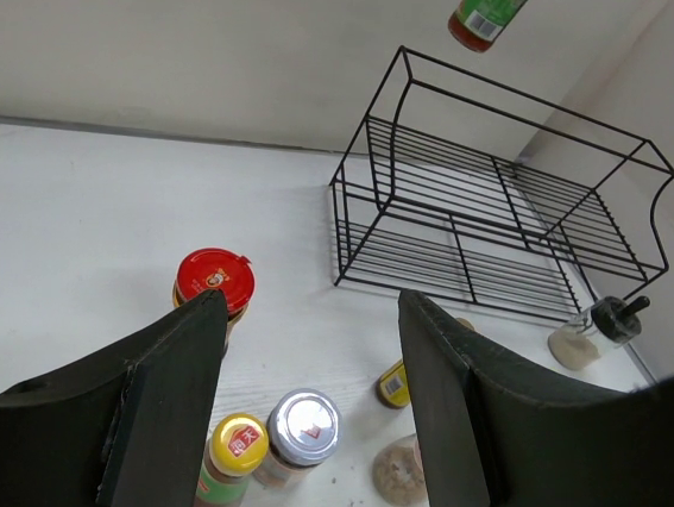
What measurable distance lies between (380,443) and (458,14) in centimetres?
45.4

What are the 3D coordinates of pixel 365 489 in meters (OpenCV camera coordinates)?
(0.028, 0.236, 0.465)

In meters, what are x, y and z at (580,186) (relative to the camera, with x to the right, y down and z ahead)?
(0.478, -0.132, 0.912)

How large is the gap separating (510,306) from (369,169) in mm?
322

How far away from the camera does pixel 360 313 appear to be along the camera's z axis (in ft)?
1.975

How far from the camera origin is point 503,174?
1.000 m

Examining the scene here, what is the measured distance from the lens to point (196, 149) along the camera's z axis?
26.54 inches

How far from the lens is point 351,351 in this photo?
560 mm

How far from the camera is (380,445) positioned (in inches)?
19.73

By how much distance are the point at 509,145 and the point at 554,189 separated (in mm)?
135

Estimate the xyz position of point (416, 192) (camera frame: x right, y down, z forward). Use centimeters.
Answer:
(12.9, -10.0, 75.8)

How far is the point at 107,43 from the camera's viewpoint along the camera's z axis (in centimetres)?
56.0

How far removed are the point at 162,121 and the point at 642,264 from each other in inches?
30.88

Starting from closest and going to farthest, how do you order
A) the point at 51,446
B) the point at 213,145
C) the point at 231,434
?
the point at 51,446
the point at 231,434
the point at 213,145

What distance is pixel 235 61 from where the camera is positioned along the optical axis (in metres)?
0.633

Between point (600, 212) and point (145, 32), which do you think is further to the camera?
point (600, 212)

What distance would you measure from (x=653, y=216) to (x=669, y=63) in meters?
0.269

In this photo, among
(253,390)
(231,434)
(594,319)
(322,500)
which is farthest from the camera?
(594,319)

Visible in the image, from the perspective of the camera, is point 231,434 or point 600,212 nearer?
point 231,434

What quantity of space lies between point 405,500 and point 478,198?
23.05 inches

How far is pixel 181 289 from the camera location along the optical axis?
374 mm

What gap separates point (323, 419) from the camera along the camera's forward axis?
1.292 feet

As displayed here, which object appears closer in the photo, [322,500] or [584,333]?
[322,500]
